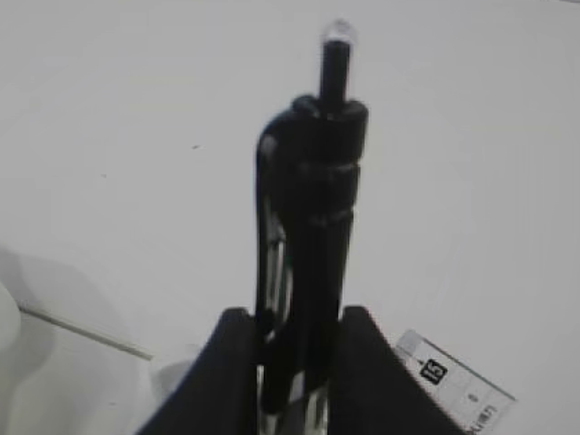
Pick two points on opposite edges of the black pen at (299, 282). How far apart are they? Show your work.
Physical span ~ 1.4 cm
Edges: (257, 277), (342, 287)
Span in pixels = sqrt((342 - 257)**2 + (287 - 277)**2) = 86 px
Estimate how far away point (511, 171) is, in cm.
45.9
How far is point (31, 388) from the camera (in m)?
0.31
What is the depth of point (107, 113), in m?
0.50
